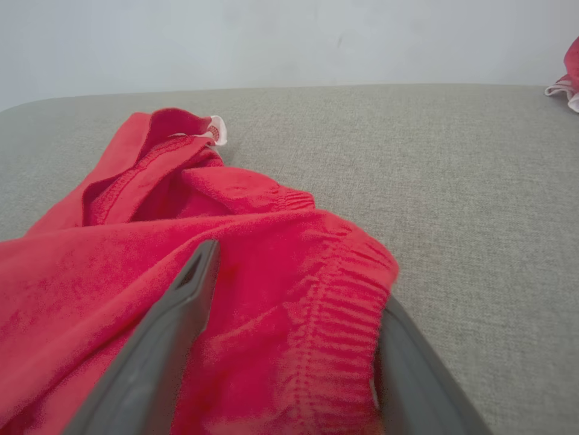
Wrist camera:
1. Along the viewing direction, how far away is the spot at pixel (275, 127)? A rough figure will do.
26 cm.
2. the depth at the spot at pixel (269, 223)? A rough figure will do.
11 cm.
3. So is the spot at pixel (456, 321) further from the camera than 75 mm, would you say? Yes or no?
Yes.
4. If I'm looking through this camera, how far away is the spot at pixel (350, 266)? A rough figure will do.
9 cm.
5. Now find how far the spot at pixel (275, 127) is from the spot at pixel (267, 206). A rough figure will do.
13 cm.
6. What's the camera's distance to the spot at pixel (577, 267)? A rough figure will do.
13 cm.
